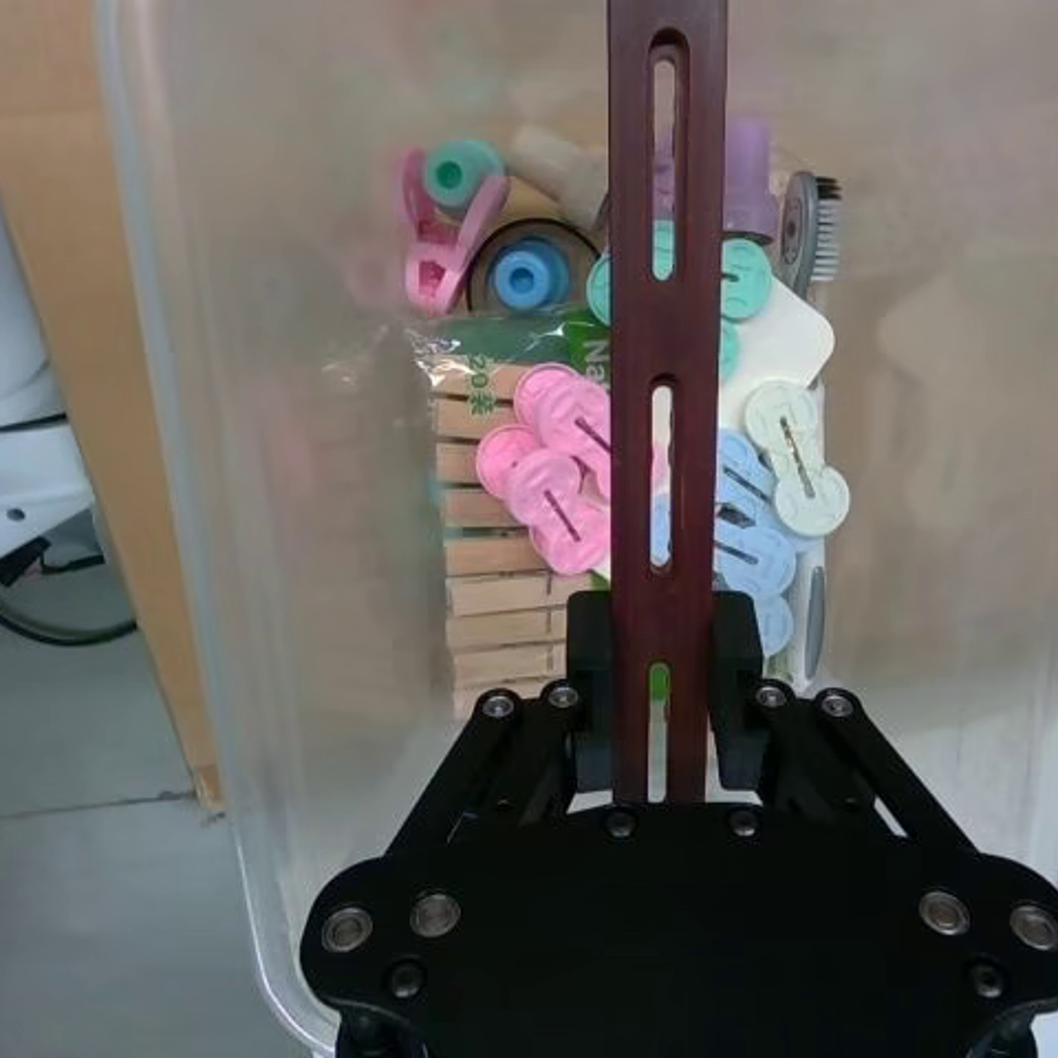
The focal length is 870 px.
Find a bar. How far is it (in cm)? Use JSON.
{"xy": [664, 331], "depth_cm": 15.3}
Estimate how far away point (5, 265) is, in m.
0.442
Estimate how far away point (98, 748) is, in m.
0.941
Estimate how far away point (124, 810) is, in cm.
97.5
